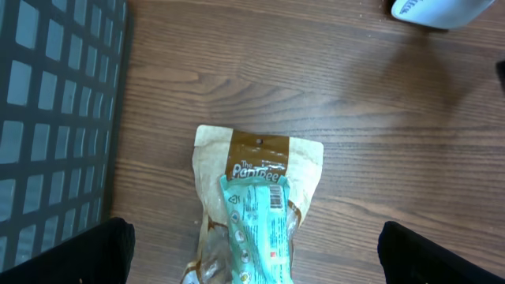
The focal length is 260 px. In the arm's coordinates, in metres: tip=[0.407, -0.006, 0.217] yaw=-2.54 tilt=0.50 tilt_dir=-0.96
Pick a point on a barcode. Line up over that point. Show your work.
Barcode: pixel (276, 188)
Going straight down, the gripper lands at: (253, 180)
Gap right in the image ≈ 0.025 m
Gap up in the image ≈ -0.008 m
Image right, in the arm's axes = (cos(yaw), sin(yaw)) = (cos(-2.54), sin(-2.54)) = (-0.824, -0.566)
Image up, in the arm's axes = (-sin(yaw), cos(yaw)) = (0.566, -0.824)
Move = gap right × image right + gap up × image up = 0.025 × (-0.824, -0.566) + (-0.008) × (0.566, -0.824) = (-0.025, -0.008) m
Goal = tip + move = (0.407, -0.006) + (-0.025, -0.008) = (0.382, -0.014) m
Distance to move = √((-0.025)² + (-0.008)²) = 0.026 m
Lined up already (within 0.02 m)? 0.026 ≥ 0.02, so no
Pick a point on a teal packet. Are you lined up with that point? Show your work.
Teal packet: pixel (255, 196)
Going straight down, the gripper lands at: (253, 180)
Gap right in the image ≈ 0.001 m
Gap up in the image ≈ -0.016 m
Image right, in the arm's axes = (cos(yaw), sin(yaw)) = (cos(-2.54), sin(-2.54)) = (-0.824, -0.566)
Image up, in the arm's axes = (-sin(yaw), cos(yaw)) = (0.566, -0.824)
Move = gap right × image right + gap up × image up = 0.001 × (-0.824, -0.566) + (-0.016) × (0.566, -0.824) = (-0.010, 0.013) m
Goal = tip + move = (0.407, -0.006) + (-0.010, 0.013) = (0.397, 0.007) m
Distance to move = √((-0.010)² + 0.013²) = 0.016 m
Lined up (within 0.02 m)? 0.016 < 0.02, so yes
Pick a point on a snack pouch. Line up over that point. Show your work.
Snack pouch: pixel (262, 162)
Going straight down, the gripper lands at: (253, 180)
Gap right in the image ≈ 0.009 m
Gap up in the image ≈ 0.019 m
Image right, in the arm's axes = (cos(yaw), sin(yaw)) = (cos(-2.54), sin(-2.54)) = (-0.824, -0.566)
Image up, in the arm's axes = (-sin(yaw), cos(yaw)) = (0.566, -0.824)
Move = gap right × image right + gap up × image up = 0.009 × (-0.824, -0.566) + 0.019 × (0.566, -0.824) = (0.003, -0.021) m
Goal = tip + move = (0.407, -0.006) + (0.003, -0.021) = (0.410, -0.027) m
Distance to move = √(0.003² + (-0.021)²) = 0.021 m
Lined up already (within 0.02 m)? 0.021 ≥ 0.02, so no
